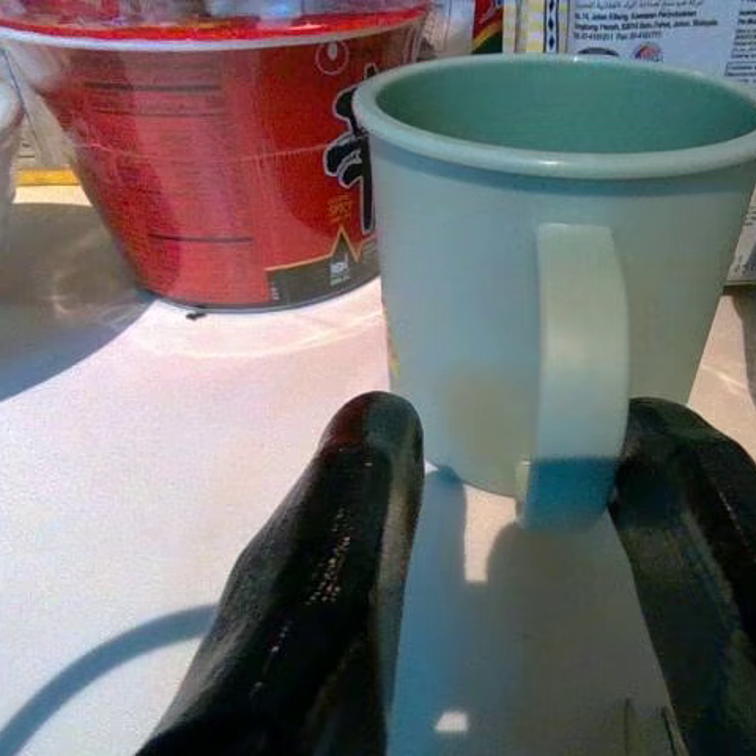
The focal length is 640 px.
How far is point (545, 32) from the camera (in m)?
0.165
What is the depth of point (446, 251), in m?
0.111
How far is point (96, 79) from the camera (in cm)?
15.8
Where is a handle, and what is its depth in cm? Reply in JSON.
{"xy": [577, 363], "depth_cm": 7.7}
